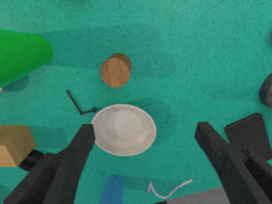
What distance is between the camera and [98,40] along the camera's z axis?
21.0cm

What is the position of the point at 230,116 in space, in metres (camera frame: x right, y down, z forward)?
(0.193, 0.030, 0.273)

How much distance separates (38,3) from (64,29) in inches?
1.69

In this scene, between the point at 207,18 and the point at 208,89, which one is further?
the point at 208,89

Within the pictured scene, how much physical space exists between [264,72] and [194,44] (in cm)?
13.6

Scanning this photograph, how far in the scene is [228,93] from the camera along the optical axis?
0.249 meters

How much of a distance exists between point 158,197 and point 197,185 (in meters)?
0.123

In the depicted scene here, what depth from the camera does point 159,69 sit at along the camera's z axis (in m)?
0.231

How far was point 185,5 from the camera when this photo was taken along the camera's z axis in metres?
0.189

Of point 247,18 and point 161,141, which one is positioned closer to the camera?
point 247,18

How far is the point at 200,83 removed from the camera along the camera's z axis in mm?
241

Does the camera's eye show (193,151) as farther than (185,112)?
Yes

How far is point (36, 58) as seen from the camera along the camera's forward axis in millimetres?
180

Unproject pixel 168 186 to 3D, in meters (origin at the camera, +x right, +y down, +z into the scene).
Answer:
(0.093, 0.239, 0.381)

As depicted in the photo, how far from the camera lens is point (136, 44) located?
0.212 meters

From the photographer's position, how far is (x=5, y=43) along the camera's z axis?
137mm

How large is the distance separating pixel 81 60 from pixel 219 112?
0.276 m
